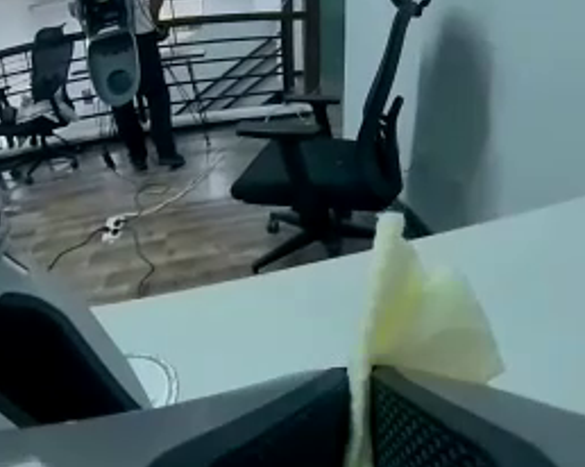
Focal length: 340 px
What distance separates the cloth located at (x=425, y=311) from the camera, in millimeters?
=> 110 mm
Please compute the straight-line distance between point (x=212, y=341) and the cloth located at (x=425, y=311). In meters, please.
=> 0.173 m
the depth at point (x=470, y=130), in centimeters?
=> 101.5 cm
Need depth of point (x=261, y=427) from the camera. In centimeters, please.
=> 7.5 cm
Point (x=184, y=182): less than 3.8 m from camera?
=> yes
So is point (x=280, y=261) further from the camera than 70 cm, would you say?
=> yes
